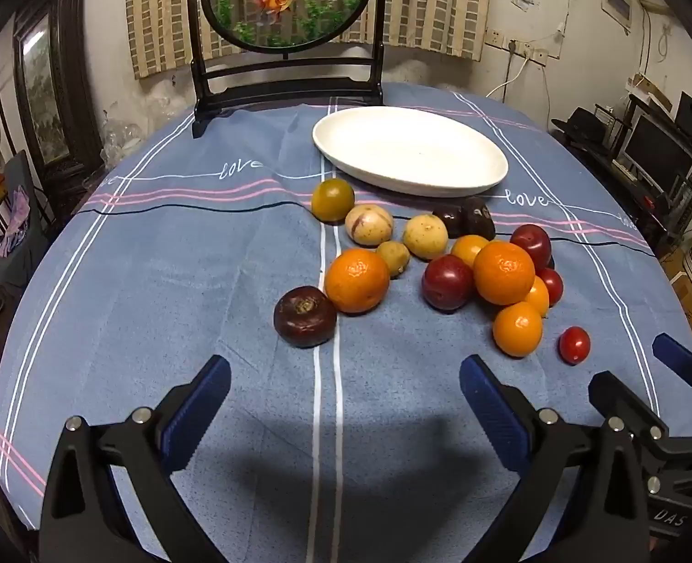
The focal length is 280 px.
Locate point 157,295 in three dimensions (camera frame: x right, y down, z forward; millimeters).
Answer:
(-159, 12, 198)

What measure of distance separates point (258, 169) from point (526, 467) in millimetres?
334

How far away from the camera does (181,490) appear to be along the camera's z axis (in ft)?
0.369

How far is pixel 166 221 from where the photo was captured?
0.831ft

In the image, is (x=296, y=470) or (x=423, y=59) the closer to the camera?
(x=296, y=470)

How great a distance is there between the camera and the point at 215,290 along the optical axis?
204 millimetres

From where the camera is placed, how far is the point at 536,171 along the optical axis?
13.47 inches

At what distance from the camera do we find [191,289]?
203mm

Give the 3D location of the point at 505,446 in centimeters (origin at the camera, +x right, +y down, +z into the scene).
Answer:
(5.0, 5.2, 6.7)

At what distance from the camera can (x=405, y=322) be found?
19.5 cm

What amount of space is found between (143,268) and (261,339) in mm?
147

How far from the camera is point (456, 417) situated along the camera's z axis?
0.494 ft

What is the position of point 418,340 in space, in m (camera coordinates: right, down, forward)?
(0.050, 0.040, 0.186)

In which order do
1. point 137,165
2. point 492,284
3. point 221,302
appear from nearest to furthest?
point 492,284 < point 221,302 < point 137,165

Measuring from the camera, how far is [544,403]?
0.490 feet

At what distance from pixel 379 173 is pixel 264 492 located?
266 millimetres

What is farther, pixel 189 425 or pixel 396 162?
pixel 396 162

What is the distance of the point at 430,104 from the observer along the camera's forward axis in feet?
1.590

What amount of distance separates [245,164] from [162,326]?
212mm

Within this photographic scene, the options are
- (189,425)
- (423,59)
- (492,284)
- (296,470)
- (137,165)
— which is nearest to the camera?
(189,425)

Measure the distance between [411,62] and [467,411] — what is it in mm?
1223

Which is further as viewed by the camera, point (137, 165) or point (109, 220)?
point (137, 165)

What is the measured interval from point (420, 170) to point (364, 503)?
333 millimetres
